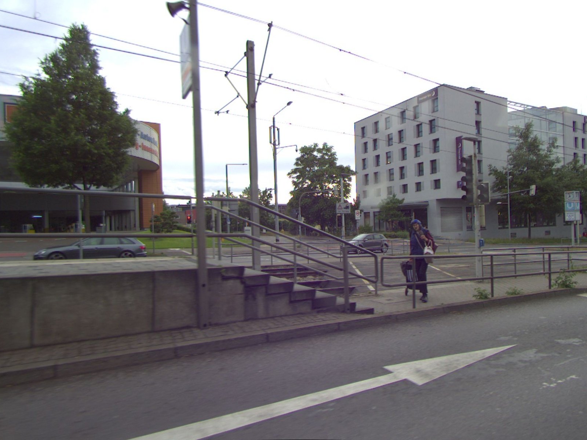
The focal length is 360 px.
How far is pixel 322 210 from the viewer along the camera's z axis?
5331 cm

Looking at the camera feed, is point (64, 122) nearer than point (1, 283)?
No

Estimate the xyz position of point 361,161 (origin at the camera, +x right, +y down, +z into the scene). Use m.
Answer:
(12.71, -10.50, 67.34)

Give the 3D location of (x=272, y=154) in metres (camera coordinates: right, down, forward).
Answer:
(-1.75, -5.33, 30.69)

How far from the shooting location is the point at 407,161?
185 ft

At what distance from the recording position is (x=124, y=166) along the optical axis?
998 inches

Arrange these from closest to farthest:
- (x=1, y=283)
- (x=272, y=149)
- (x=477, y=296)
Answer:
(x=1, y=283) < (x=477, y=296) < (x=272, y=149)

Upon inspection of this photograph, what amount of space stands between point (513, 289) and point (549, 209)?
59819mm

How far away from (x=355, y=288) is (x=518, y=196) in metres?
47.8

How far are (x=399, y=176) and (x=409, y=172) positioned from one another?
221 cm

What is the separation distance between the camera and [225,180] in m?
49.6

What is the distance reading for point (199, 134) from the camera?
4.76m

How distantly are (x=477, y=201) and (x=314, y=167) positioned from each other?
43.7 m

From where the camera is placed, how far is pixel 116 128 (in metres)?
22.9

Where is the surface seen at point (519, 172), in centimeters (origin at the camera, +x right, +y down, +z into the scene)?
(3037, -617, 4760)

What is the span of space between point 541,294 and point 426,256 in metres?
2.75

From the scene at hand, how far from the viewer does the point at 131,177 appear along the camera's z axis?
7393cm

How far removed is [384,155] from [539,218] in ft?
103

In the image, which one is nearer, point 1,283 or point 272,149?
point 1,283

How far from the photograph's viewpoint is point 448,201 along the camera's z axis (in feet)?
176

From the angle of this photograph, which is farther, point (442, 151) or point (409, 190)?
point (409, 190)

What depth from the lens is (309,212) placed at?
5491 cm

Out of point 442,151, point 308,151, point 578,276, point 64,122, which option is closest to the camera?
point 578,276
